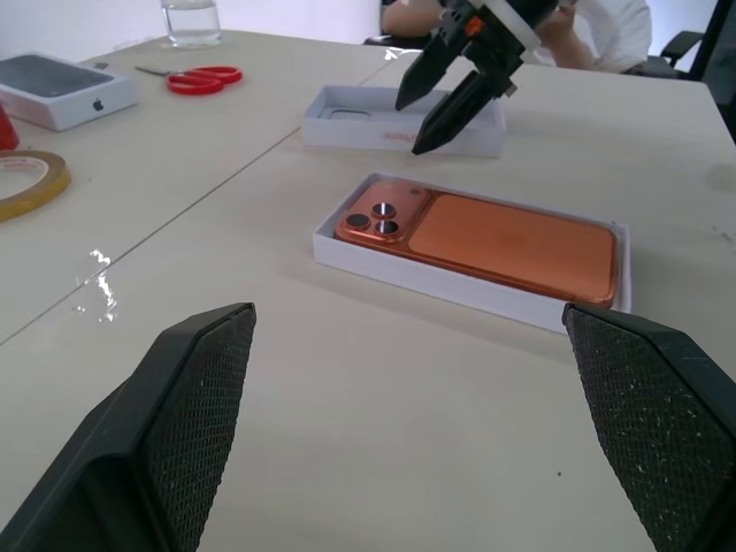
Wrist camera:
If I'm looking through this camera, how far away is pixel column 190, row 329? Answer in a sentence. Pixel column 190, row 329 has a depth from the camera of 3.1 in.
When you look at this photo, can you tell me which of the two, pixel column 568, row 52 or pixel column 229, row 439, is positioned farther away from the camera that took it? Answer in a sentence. When pixel column 568, row 52 and pixel column 229, row 439 are compared by camera distance, the farther is pixel column 568, row 52.
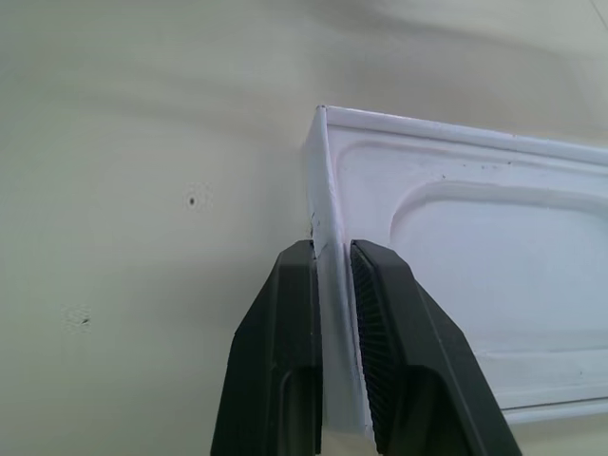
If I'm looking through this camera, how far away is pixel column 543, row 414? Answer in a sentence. Pixel column 543, row 414 has a depth from the camera of 3.8 in.
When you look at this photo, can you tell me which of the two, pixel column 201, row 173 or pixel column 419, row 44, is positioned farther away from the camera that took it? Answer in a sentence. When pixel column 201, row 173 and pixel column 419, row 44 are compared by camera distance, the farther is pixel column 419, row 44.
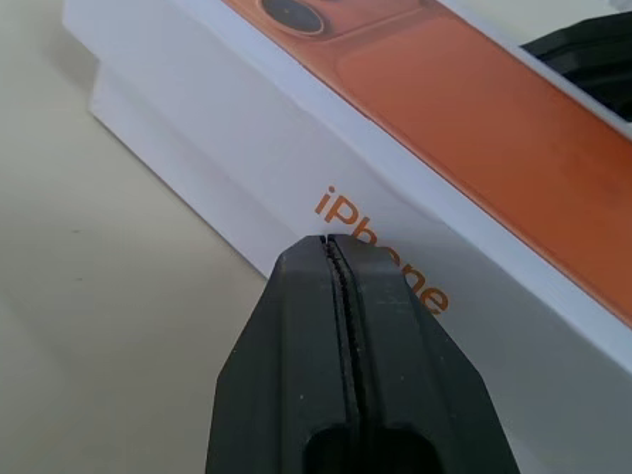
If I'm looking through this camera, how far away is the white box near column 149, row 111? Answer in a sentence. The white box near column 149, row 111 has a depth from the camera of 5.0 in.
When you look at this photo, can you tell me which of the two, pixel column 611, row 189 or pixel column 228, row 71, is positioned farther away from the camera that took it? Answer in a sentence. When pixel column 611, row 189 and pixel column 228, row 71 are compared by camera distance, the farther is pixel column 611, row 189.
